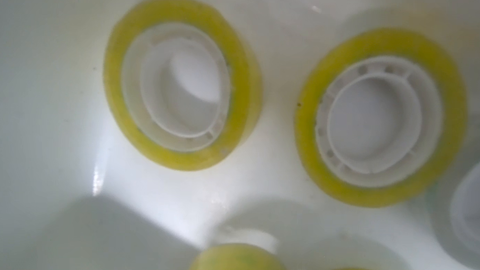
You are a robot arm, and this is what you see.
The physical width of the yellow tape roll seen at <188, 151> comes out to 0.05 m.
